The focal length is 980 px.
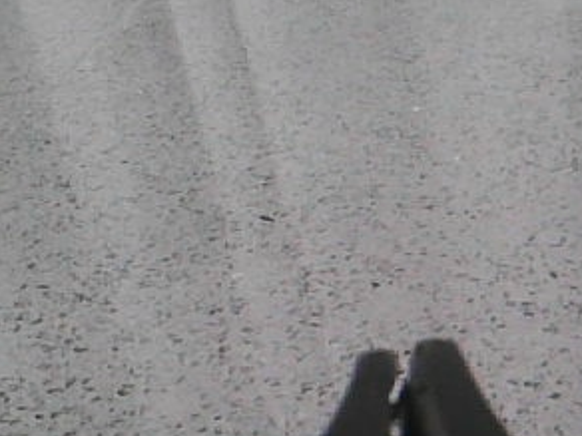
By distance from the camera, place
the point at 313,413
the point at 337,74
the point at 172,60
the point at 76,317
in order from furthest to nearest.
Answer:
the point at 172,60 > the point at 337,74 > the point at 76,317 > the point at 313,413

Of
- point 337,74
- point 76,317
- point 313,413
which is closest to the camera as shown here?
point 313,413

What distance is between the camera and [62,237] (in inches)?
13.39

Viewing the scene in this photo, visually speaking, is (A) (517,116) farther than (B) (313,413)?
Yes

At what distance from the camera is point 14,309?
0.305 m

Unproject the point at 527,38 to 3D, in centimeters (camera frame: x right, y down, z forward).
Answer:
(11.1, -8.5, 45.2)

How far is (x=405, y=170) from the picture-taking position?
0.352m

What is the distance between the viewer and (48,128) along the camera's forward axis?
0.425m

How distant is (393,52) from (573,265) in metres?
0.198

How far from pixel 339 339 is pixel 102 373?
63 millimetres

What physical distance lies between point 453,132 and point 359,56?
0.331 feet

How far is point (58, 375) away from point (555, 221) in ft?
0.505

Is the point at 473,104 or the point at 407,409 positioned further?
the point at 473,104

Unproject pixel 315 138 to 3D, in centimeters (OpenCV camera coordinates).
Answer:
(1.0, -3.1, 38.5)

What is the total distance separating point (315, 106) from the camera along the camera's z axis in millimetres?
413

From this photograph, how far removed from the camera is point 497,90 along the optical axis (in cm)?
40.4

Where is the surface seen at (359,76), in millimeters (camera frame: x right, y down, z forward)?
(31, -63, 436)

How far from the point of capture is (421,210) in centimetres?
32.5

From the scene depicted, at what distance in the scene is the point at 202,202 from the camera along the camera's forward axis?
1.149 ft

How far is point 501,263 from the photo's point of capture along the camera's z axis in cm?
29.0

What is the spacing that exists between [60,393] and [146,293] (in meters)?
0.045

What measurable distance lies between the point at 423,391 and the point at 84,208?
10.70 inches

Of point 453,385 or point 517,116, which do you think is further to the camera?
point 517,116
